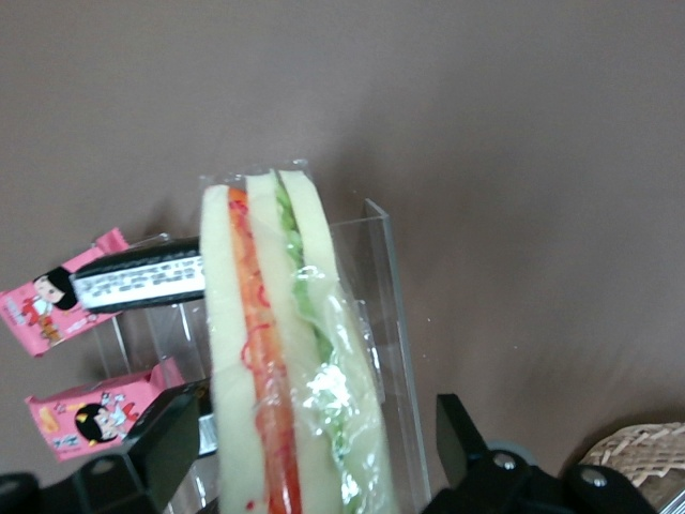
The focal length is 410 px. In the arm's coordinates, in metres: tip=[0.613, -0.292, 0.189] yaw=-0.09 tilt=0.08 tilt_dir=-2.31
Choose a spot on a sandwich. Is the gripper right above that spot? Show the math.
Sandwich: at (284, 365)
Going straight down, the gripper lands at: (321, 399)
Error right in the image ≈ -0.009 m
Error up in the image ≈ 0.021 m
Image right, in the arm's axes = (cos(yaw), sin(yaw)) = (cos(-0.09), sin(-0.09)) = (0.996, -0.090)
Image up, in the arm's axes = (-sin(yaw), cos(yaw)) = (0.090, 0.996)
Move = error right × image right + error up × image up = -0.009 × (0.996, -0.090) + 0.021 × (0.090, 0.996) = (-0.007, 0.022) m
Target = tip + move = (0.613, -0.292) + (-0.007, 0.022) = (0.606, -0.270) m
Distance to move = √((-0.007)² + 0.022²) = 0.023 m
Lined up (within 0.02 m)? 0.023 ≥ 0.02, so no
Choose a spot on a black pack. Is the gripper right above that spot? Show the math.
Black pack: at (140, 276)
Going straight down, the gripper lands at: (321, 399)
Error right in the image ≈ -0.096 m
Error up in the image ≈ 0.036 m
Image right, in the arm's axes = (cos(yaw), sin(yaw)) = (cos(-0.09), sin(-0.09)) = (0.996, -0.090)
Image up, in the arm's axes = (-sin(yaw), cos(yaw)) = (0.090, 0.996)
Move = error right × image right + error up × image up = -0.096 × (0.996, -0.090) + 0.036 × (0.090, 0.996) = (-0.092, 0.044) m
Target = tip + move = (0.613, -0.292) + (-0.092, 0.044) = (0.521, -0.248) m
Distance to move = √((-0.092)² + 0.044²) = 0.102 m
Lined up (within 0.02 m)? 0.102 ≥ 0.02, so no
